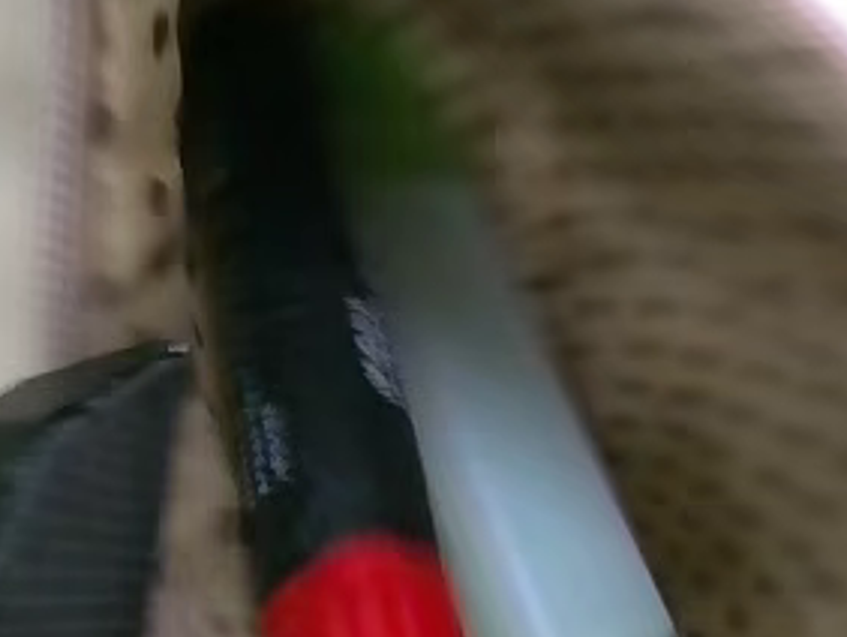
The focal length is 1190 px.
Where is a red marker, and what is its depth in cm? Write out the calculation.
Position in the image: (358, 611)
Edge pixels: (245, 509), (422, 475)
Apparent size = √((422 - 245)² + (509 - 475)²) = 180 px
Physical size ≈ 1.7 cm
Distance = focal length · physical size / apparent size = 1190 · 1.7 / 180 = 11.2 cm
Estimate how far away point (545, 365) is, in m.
0.149
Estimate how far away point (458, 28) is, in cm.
14.8
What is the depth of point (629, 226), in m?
0.154
